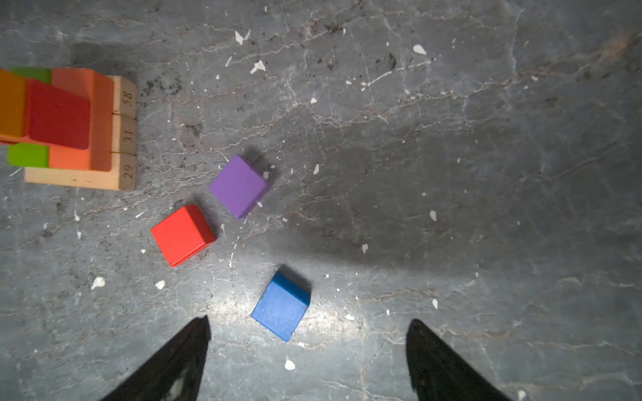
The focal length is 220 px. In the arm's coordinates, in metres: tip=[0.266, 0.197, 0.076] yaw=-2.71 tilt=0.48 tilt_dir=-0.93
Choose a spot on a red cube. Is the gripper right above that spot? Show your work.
Red cube: at (184, 236)
Going straight down, the gripper lands at: (314, 275)
Gap right in the picture ≈ -0.088 m
Gap up in the picture ≈ 0.028 m
Picture right, in the arm's axes = (cos(yaw), sin(yaw)) = (cos(-2.71), sin(-2.71)) = (-0.908, -0.418)
Picture up, in the arm's axes = (-sin(yaw), cos(yaw)) = (0.418, -0.908)
Move = gap right × picture right + gap up × picture up = -0.088 × (-0.908, -0.418) + 0.028 × (0.418, -0.908) = (0.092, 0.011) m
Target = tip + move = (0.266, 0.197) + (0.092, 0.011) = (0.358, 0.208) m
Length of the move = √(0.092² + 0.011²) = 0.093 m
Lined up (within 0.02 m)? 0.093 ≥ 0.02, so no
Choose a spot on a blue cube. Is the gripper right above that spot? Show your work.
Blue cube: at (282, 306)
Going straight down, the gripper lands at: (314, 275)
Gap right in the picture ≈ -0.021 m
Gap up in the picture ≈ -0.015 m
Picture right, in the arm's axes = (cos(yaw), sin(yaw)) = (cos(-2.71), sin(-2.71)) = (-0.908, -0.418)
Picture up, in the arm's axes = (-sin(yaw), cos(yaw)) = (0.418, -0.908)
Move = gap right × picture right + gap up × picture up = -0.021 × (-0.908, -0.418) + (-0.015) × (0.418, -0.908) = (0.013, 0.022) m
Target = tip + move = (0.266, 0.197) + (0.013, 0.022) = (0.279, 0.219) m
Length of the move = √(0.013² + 0.022²) = 0.026 m
Lined up (within 0.02 m)? 0.026 ≥ 0.02, so no
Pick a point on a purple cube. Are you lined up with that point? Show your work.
Purple cube: at (239, 185)
Going straight down, the gripper lands at: (314, 275)
Gap right in the picture ≈ -0.049 m
Gap up in the picture ≈ 0.060 m
Picture right, in the arm's axes = (cos(yaw), sin(yaw)) = (cos(-2.71), sin(-2.71)) = (-0.908, -0.418)
Picture up, in the arm's axes = (-sin(yaw), cos(yaw)) = (0.418, -0.908)
Move = gap right × picture right + gap up × picture up = -0.049 × (-0.908, -0.418) + 0.060 × (0.418, -0.908) = (0.070, -0.034) m
Target = tip + move = (0.266, 0.197) + (0.070, -0.034) = (0.336, 0.163) m
Length of the move = √(0.070² + (-0.034)²) = 0.078 m
Lined up (within 0.02 m)? 0.078 ≥ 0.02, so no
